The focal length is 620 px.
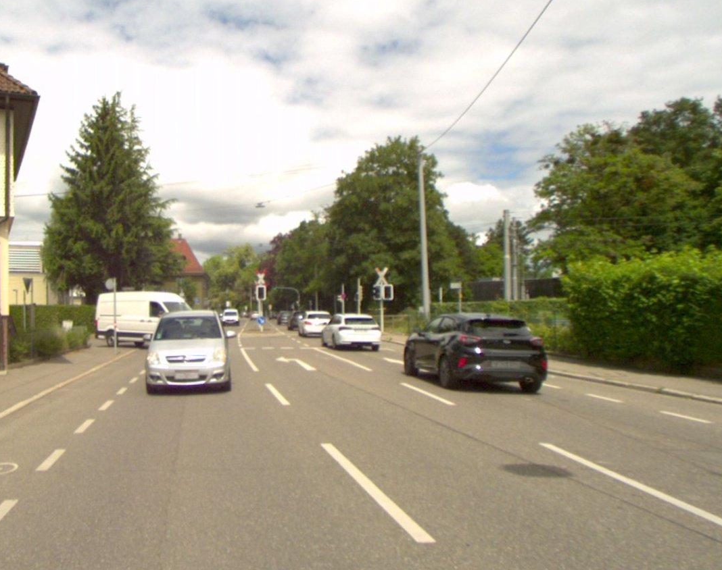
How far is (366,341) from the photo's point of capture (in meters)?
24.0

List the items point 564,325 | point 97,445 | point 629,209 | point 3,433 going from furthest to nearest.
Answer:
point 629,209 > point 564,325 > point 3,433 > point 97,445

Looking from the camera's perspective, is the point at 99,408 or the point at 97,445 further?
the point at 99,408

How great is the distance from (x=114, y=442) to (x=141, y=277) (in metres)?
34.5

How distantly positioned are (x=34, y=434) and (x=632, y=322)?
14.3 meters

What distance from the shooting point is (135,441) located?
7477 millimetres

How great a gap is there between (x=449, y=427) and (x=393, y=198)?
51502 millimetres

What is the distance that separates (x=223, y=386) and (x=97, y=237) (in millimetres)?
28036

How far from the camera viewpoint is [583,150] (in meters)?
59.1

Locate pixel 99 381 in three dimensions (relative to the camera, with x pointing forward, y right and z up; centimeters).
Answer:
(1396, -647, -238)

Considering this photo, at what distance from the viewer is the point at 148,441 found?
7.52m

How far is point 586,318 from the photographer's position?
63.0 feet

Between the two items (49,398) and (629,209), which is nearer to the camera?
(49,398)

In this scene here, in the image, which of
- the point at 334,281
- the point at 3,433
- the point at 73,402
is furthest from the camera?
the point at 334,281

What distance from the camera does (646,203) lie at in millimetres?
62089

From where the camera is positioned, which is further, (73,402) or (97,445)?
(73,402)

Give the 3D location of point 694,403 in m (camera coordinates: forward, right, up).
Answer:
(13.05, 5.53, -2.16)

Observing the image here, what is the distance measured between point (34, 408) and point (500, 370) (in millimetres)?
8389

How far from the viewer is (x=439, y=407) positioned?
11.1m

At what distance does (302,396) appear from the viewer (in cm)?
1140

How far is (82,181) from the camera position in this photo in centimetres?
3768

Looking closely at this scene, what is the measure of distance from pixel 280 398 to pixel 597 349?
10931mm

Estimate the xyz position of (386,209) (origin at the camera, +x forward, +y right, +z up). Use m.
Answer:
(62.63, 1.33, 7.14)
